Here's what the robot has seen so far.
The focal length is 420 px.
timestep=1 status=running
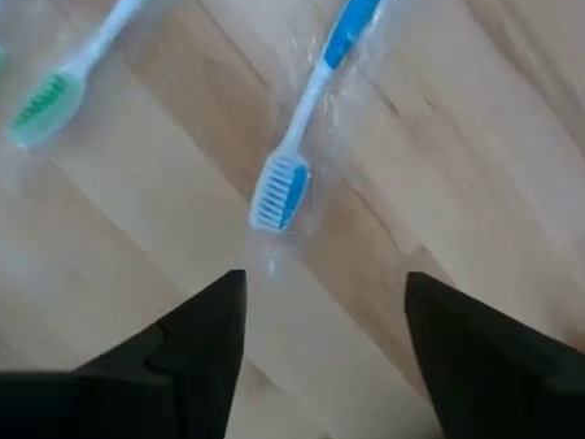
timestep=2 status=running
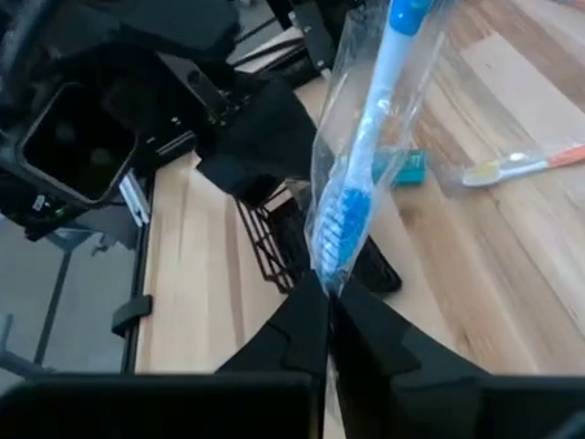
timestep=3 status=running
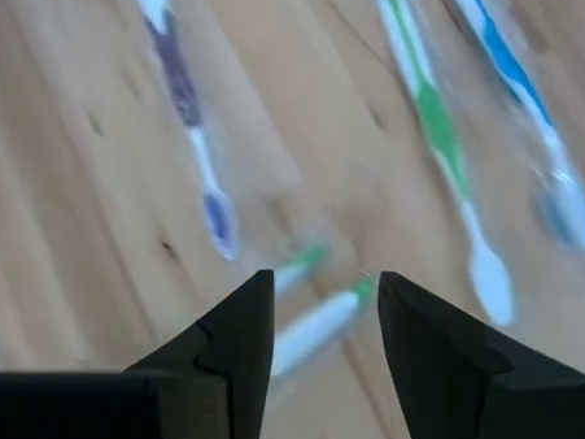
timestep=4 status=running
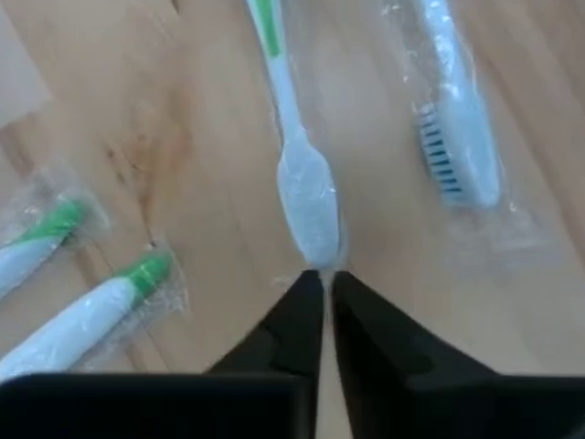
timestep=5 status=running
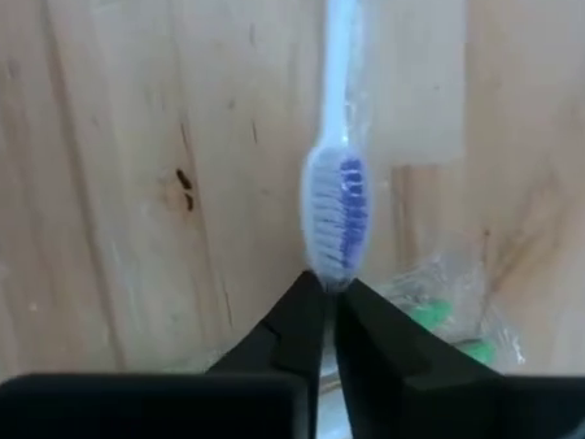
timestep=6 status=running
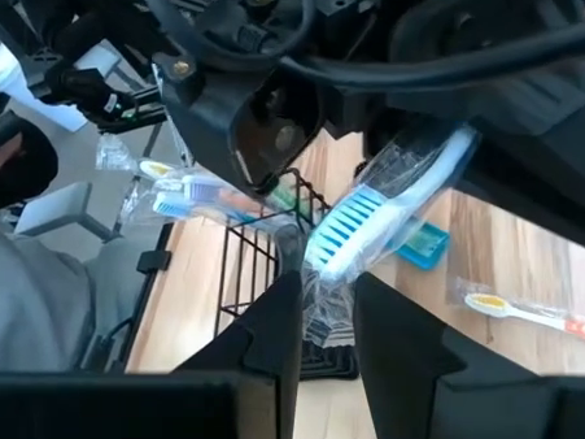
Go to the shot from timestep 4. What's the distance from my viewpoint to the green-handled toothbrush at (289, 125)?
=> Roughly 119 millimeters.
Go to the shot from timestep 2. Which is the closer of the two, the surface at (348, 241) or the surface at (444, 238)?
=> Pretty sure it's the surface at (348, 241).
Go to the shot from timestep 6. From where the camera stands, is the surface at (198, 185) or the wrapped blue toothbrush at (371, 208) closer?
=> Closer: the wrapped blue toothbrush at (371, 208)
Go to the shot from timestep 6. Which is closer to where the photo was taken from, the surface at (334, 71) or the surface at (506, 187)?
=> Should be the surface at (334, 71).
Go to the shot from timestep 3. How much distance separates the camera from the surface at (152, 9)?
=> Somewhere near 218 millimeters.
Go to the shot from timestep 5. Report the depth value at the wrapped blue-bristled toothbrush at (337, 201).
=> I'd say 103 millimeters.
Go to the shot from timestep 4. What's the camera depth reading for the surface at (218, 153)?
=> About 121 millimeters from the camera.
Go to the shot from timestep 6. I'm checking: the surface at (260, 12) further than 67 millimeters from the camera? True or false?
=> true
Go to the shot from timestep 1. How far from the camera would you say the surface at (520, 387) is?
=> Estimated at 61 millimeters.
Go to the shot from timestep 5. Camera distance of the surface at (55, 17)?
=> Approximately 90 millimeters.
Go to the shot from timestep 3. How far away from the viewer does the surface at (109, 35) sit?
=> Approximately 220 millimeters.
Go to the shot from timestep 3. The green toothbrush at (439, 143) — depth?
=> It's about 197 millimeters away.
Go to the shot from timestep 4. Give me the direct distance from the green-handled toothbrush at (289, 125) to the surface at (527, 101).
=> 67 millimeters or so.
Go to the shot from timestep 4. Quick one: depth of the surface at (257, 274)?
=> The surface at (257, 274) sits about 123 millimeters away.
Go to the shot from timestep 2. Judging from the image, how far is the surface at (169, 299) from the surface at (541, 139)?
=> Best guess: 412 millimeters.
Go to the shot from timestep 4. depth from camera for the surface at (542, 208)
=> 120 millimeters, roughly.
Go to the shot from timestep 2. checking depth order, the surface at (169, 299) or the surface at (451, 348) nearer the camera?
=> I'd say the surface at (451, 348).
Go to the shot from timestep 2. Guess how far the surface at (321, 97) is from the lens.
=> The camera is 555 millimeters from the surface at (321, 97).
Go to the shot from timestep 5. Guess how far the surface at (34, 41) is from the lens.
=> Maybe 90 millimeters.
